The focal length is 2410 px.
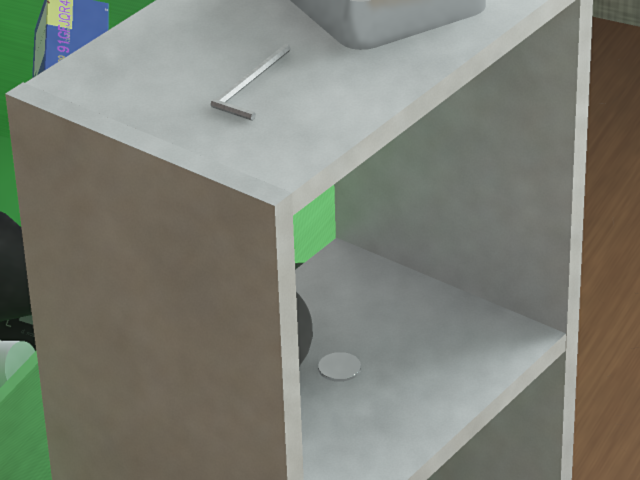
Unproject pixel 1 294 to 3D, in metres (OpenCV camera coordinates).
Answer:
(-0.200, 0.034, 1.507)

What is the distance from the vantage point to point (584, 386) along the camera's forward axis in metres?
1.629

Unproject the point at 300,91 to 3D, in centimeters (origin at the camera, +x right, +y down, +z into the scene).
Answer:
(-0.9, -6.7, 109.2)

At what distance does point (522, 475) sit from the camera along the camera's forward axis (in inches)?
54.26

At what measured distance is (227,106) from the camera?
1.077m

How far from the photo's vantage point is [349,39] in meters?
1.119

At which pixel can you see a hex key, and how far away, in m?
(244, 83), 1.094 m

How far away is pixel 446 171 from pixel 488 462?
0.634 ft

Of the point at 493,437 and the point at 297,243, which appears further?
the point at 297,243

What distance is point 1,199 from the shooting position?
5.992ft

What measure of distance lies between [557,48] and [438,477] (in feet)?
1.076

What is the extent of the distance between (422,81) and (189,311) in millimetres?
149

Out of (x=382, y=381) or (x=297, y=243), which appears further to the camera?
(x=297, y=243)

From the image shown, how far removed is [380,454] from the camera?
122.2 cm

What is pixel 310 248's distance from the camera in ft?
5.296

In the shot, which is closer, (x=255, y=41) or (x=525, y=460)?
(x=255, y=41)

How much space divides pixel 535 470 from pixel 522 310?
0.360 ft

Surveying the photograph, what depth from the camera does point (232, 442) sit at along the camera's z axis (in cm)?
111.8
